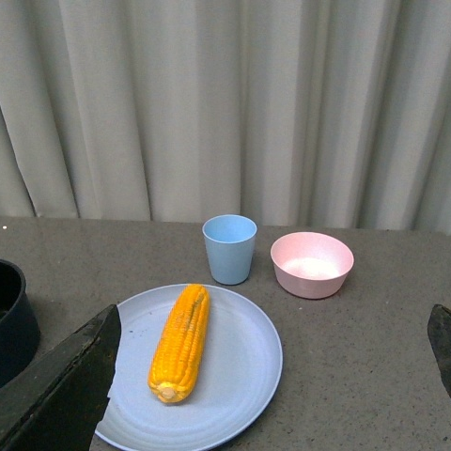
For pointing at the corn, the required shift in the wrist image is down.
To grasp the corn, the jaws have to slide left.
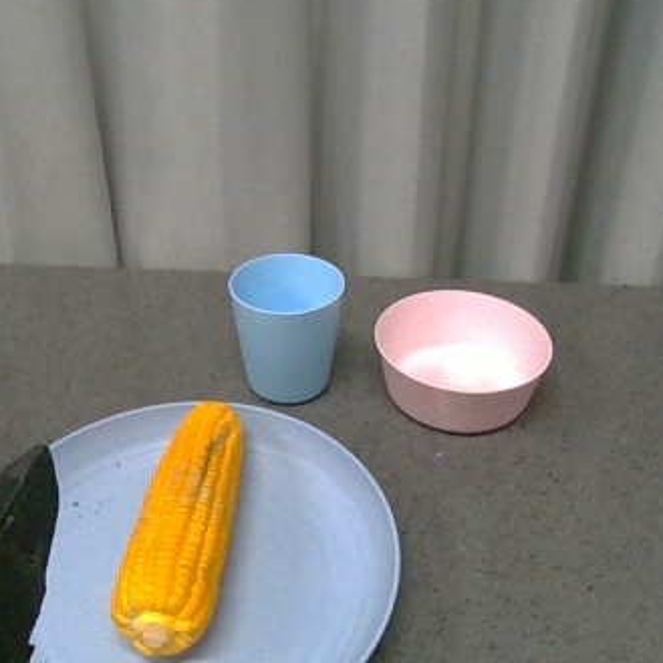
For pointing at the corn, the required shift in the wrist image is down.
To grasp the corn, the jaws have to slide left.
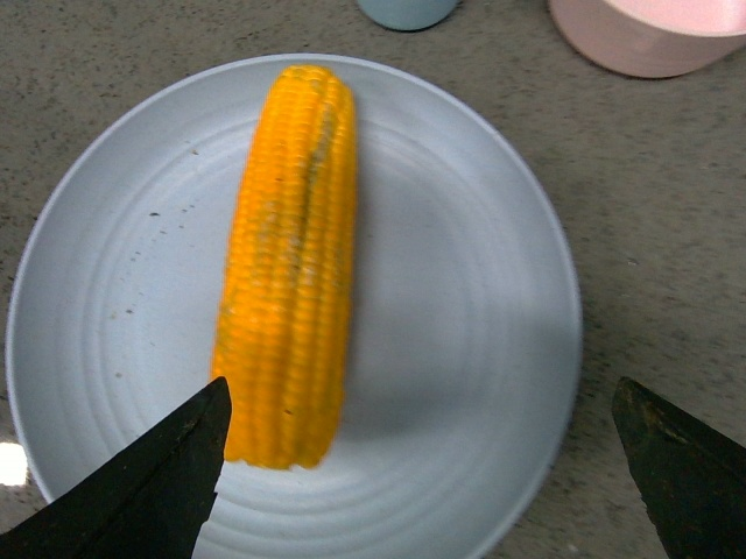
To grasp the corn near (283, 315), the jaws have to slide left.
